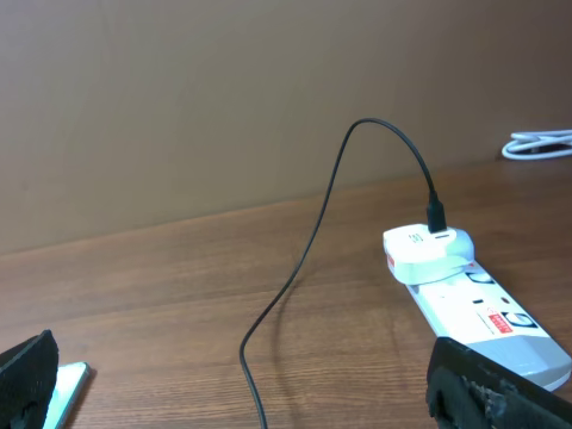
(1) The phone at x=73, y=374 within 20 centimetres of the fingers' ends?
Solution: No
